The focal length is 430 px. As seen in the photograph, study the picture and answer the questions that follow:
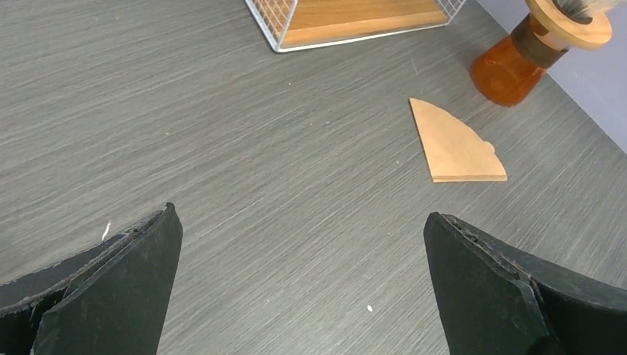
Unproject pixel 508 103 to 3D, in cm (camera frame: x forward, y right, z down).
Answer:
(60.7, 27.6, -10.5)

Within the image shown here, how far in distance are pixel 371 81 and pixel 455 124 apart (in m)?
0.123

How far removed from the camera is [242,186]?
1.371ft

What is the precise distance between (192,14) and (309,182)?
0.804 feet

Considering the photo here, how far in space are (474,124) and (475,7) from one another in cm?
26.1

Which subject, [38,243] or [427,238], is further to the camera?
[38,243]

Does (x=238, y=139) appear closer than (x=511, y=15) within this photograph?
Yes

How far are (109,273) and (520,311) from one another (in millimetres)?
86

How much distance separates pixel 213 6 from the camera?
51.6 cm

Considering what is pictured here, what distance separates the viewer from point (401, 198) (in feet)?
1.558

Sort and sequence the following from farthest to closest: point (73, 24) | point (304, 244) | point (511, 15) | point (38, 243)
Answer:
point (511, 15), point (73, 24), point (304, 244), point (38, 243)

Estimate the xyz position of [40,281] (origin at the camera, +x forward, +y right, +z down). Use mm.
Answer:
(86, -55, 21)

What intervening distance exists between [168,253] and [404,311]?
0.323m

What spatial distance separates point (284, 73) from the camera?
503mm

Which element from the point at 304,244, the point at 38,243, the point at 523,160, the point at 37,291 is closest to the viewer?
the point at 37,291

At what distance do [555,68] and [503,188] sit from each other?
30.4 centimetres

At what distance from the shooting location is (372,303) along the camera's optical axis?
40.6 centimetres

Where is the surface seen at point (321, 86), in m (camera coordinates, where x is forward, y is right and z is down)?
(0.513, 0.010, -0.108)

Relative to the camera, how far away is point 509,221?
511 millimetres

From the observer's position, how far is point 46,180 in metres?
0.361

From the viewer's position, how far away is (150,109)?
424mm

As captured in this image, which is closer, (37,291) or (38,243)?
(37,291)

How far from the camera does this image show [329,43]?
55.1cm
